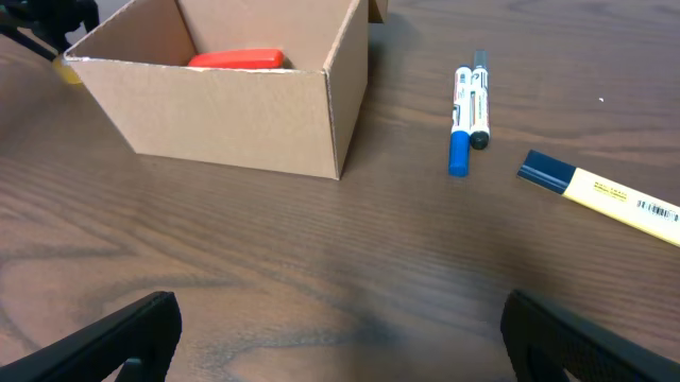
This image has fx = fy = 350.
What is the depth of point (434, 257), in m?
0.229
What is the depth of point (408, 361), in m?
0.191
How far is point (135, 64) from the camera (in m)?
0.226
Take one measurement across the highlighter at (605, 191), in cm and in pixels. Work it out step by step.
True span ≈ 2.4 cm
Edge pixels: (598, 210), (611, 180)
Span in pixels = √((611 − 598)² + (210 − 180)²) = 33 px
